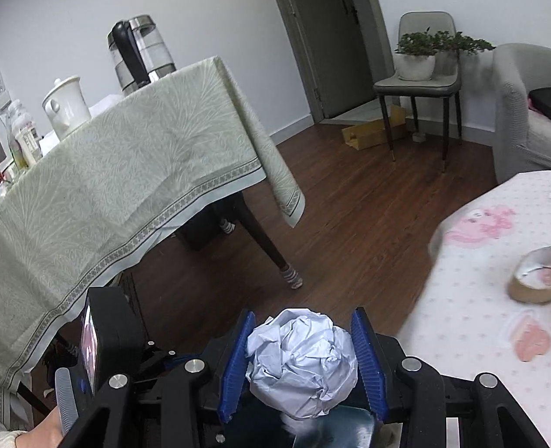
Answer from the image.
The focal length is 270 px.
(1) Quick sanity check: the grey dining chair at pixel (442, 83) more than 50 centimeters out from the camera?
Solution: Yes.
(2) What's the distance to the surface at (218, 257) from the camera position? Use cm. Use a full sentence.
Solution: The surface at (218, 257) is at a depth of 115.4 centimeters.
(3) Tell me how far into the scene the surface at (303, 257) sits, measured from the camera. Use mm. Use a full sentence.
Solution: In this image, the depth of the surface at (303, 257) is roughly 975 millimeters.
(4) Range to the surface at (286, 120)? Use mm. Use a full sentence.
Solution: The depth of the surface at (286, 120) is 2106 millimeters.
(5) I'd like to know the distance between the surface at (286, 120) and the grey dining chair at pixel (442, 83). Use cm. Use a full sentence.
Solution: The grey dining chair at pixel (442, 83) lies at a distance from the surface at (286, 120) of about 137.4 centimeters.
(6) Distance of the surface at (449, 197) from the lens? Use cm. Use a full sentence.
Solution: The surface at (449, 197) is at a depth of 95.5 centimeters.
